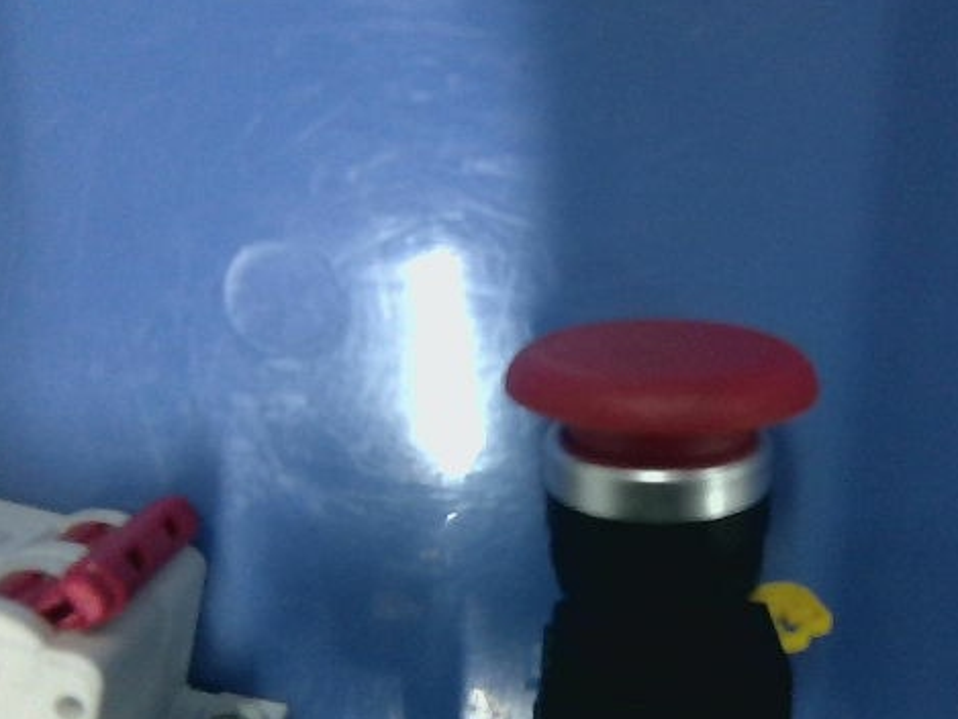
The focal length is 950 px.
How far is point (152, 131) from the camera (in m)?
0.124
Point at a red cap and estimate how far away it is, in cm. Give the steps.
Location: (646, 391)
Endpoints: (509, 393), (816, 393)
Span in the image = 816 - 509 = 307 px
Physical span: about 3.8 cm
Distance from the camera = focal length * physical span / span in the image = 950 * 3.8 / 307 = 11.8 cm
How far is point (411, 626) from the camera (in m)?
0.148
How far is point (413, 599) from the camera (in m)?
0.146
